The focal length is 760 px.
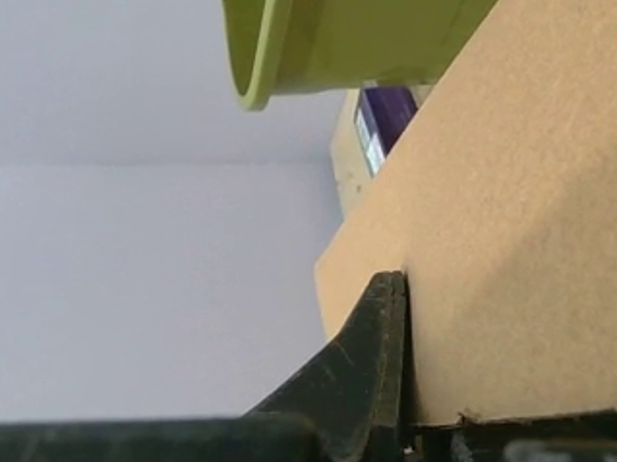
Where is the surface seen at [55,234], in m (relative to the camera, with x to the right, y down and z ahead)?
(-0.267, 0.003, 0.859)

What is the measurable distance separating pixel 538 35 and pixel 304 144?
0.835 meters

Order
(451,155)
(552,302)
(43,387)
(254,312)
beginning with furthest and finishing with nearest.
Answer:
(254,312)
(43,387)
(451,155)
(552,302)

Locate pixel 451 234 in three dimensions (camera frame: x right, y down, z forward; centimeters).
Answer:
(2.2, 0.1, 11.8)

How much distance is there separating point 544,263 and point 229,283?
78.3cm

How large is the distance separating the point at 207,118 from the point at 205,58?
0.095m

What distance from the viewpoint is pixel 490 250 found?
10.3cm

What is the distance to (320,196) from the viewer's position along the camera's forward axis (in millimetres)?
939

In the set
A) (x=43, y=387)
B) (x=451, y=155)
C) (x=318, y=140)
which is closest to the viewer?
(x=451, y=155)

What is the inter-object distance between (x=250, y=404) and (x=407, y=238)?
2.248 feet

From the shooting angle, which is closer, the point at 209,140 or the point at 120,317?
the point at 120,317

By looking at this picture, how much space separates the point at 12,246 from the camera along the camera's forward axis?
0.845m

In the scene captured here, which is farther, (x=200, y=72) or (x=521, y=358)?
(x=200, y=72)

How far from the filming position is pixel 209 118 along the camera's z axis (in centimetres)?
86.6

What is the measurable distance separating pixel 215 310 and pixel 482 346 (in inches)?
29.86

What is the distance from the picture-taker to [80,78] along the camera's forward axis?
30.82 inches

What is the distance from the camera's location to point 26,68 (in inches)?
29.90

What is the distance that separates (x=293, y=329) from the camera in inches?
33.26

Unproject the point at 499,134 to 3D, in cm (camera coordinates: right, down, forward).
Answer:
(2.8, -1.4, 10.7)

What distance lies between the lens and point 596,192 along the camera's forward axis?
81 millimetres

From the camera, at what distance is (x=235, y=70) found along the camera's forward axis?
50.3 cm

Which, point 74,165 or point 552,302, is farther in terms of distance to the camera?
point 74,165
